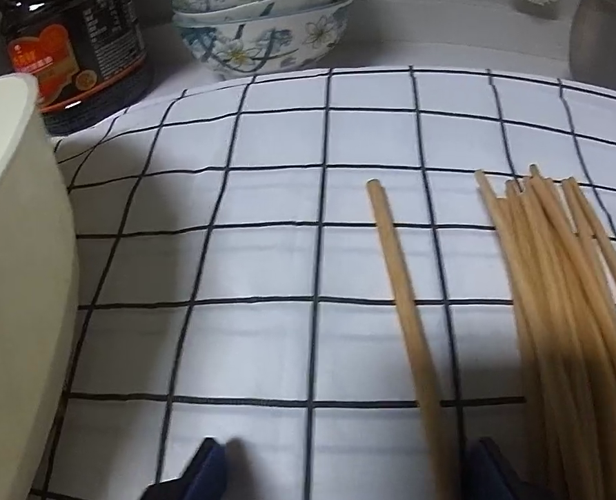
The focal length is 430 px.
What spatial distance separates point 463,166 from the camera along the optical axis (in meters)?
0.201

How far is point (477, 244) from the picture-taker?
16.6 cm

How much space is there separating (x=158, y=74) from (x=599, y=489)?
15.23 inches

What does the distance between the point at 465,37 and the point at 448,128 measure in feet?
0.574

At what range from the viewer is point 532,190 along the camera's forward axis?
7.28 inches

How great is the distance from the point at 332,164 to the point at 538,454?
6.09 inches

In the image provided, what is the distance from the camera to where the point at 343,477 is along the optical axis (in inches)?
4.34

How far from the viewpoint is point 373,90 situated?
0.225m

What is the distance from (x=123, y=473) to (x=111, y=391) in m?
0.031

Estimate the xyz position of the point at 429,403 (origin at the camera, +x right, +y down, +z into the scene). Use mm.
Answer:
(38, 47, 123)

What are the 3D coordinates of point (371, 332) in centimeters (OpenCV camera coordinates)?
(2.2, 2.8, 14.2)

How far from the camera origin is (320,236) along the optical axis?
0.175 metres

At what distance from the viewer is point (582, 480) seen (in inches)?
3.75

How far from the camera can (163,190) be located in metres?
0.203

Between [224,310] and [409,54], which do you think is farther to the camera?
[409,54]

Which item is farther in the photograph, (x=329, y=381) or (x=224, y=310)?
(x=224, y=310)

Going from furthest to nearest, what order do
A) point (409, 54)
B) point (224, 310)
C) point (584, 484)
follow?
point (409, 54)
point (224, 310)
point (584, 484)

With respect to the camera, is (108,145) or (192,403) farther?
(108,145)

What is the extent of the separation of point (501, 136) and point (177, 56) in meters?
0.271

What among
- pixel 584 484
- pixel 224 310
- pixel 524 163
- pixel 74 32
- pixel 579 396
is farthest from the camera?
pixel 74 32

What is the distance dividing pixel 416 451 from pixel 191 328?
89mm

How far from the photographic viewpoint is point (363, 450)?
11.5 centimetres

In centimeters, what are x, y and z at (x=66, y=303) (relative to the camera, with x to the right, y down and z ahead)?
(-8.7, 1.5, 13.5)
